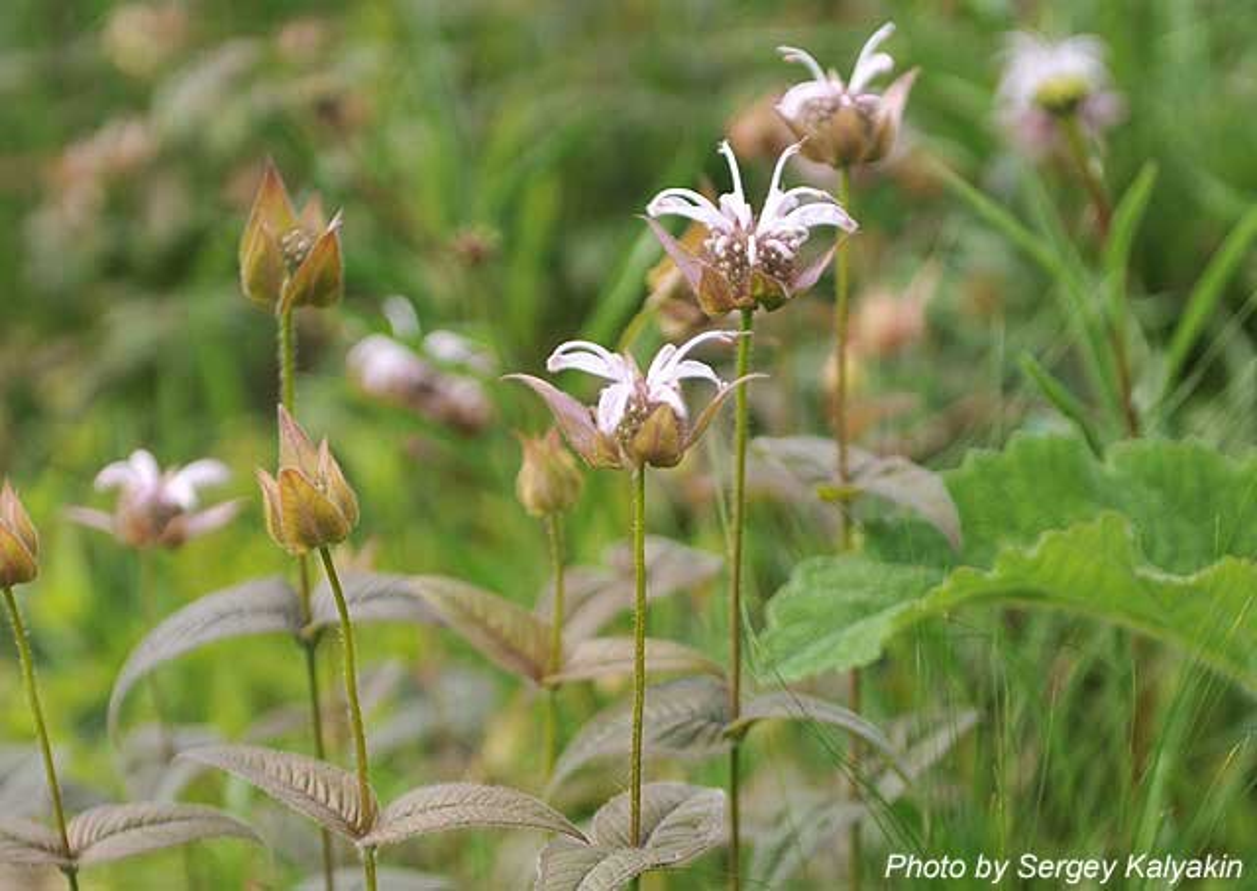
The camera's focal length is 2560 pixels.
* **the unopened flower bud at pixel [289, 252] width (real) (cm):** 3
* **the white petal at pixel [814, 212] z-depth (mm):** 630
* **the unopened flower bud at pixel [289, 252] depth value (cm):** 69
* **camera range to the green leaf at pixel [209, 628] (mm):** 664
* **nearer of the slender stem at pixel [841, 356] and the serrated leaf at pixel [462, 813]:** serrated leaf
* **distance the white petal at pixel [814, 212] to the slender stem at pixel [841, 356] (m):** 0.07
